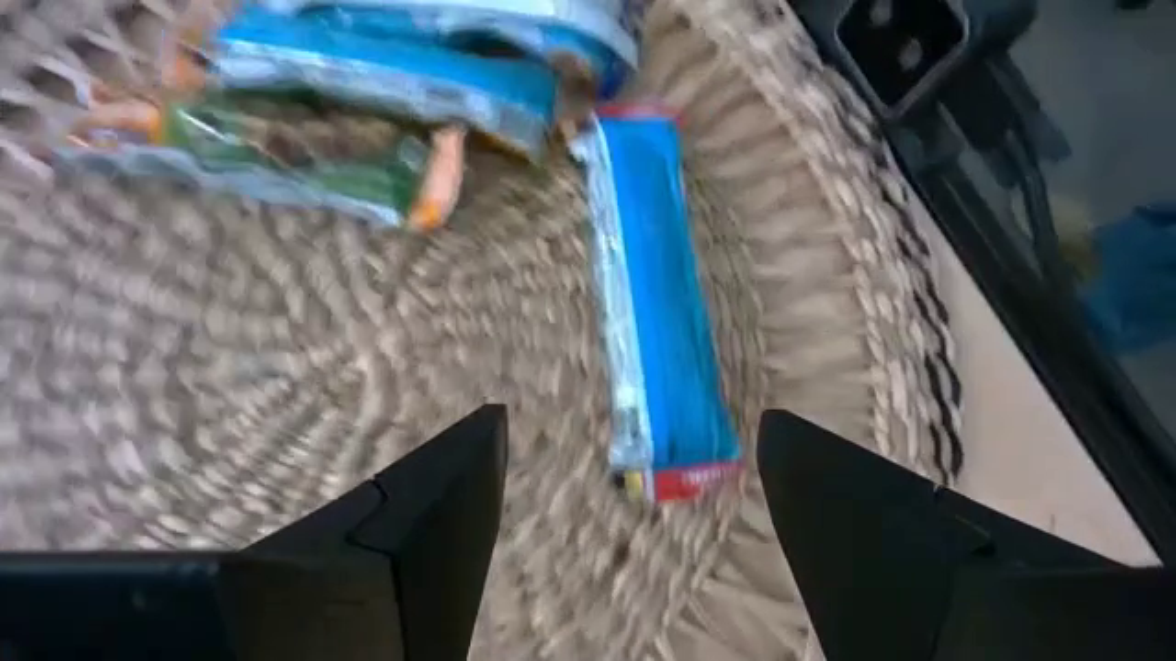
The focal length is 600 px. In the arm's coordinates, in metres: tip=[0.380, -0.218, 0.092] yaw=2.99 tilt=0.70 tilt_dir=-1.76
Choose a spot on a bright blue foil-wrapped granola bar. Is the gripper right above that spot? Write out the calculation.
Bright blue foil-wrapped granola bar: at (671, 421)
Where the gripper would land: (618, 483)
Offset right in the image ~ 0.014 m
Offset up in the image ~ 0.015 m
Image right, in the arm's axes = (cos(yaw), sin(yaw)) = (cos(2.99), sin(2.99)) = (-0.989, 0.151)
Image up, in the arm's axes = (-sin(yaw), cos(yaw)) = (-0.151, -0.989)
Move = offset right * image right + offset up * image up = 0.014 * (-0.989, 0.151) + 0.015 * (-0.151, -0.989) = (-0.016, -0.013) m
New position = tip + move = (0.380, -0.218) + (-0.016, -0.013) = (0.364, -0.231) m
Distance to move = sqrt((-0.016)**2 + (-0.013)**2) = 0.021 m
Lined up (within 0.02 m)? 0.021 >= 0.02, so no
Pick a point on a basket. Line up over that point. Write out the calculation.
Basket: at (250, 342)
Where the gripper would land: (618, 483)
Offset right in the image ~ -0.117 m
Offset up in the image ~ 0.044 m
Image right, in the arm's axes = (cos(yaw), sin(yaw)) = (cos(2.99), sin(2.99)) = (-0.989, 0.151)
Image up, in the arm's axes = (-sin(yaw), cos(yaw)) = (-0.151, -0.989)
Move = offset right * image right + offset up * image up = -0.117 * (-0.989, 0.151) + 0.044 * (-0.151, -0.989) = (0.109, -0.061) m
New position = tip + move = (0.380, -0.218) + (0.109, -0.061) = (0.489, -0.279) m
Distance to move = sqrt(0.109**2 + (-0.061)**2) = 0.125 m
Lined up before moving (within 0.02 m)? 0.125 >= 0.02, so no
